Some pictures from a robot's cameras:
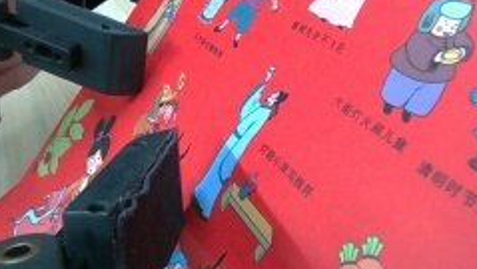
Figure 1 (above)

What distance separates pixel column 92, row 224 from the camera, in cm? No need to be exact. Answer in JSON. {"result_cm": 7}
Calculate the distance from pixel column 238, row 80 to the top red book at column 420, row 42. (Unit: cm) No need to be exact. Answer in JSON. {"result_cm": 5}
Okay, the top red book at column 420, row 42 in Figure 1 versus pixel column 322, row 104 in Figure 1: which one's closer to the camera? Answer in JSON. {"result": "top red book at column 420, row 42 in Figure 1"}
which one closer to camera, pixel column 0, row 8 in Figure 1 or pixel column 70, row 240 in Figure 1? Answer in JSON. {"result": "pixel column 70, row 240 in Figure 1"}
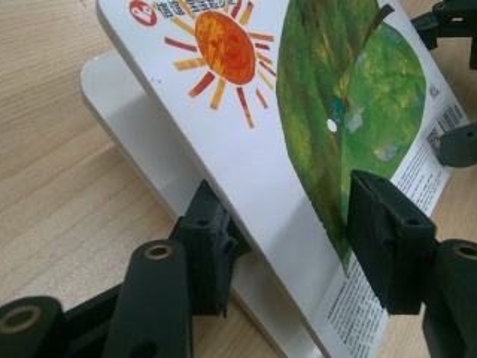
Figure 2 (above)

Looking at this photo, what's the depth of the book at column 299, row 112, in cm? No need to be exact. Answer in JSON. {"result_cm": 10}
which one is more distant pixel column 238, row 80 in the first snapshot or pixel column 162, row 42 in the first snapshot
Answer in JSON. {"result": "pixel column 162, row 42 in the first snapshot"}
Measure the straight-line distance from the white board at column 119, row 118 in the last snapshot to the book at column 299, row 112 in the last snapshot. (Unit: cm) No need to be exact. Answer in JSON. {"result_cm": 5}
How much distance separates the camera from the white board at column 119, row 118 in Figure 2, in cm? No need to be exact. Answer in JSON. {"result_cm": 10}
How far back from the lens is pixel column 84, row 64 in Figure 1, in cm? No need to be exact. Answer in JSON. {"result_cm": 14}
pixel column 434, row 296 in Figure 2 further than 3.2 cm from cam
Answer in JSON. {"result": true}
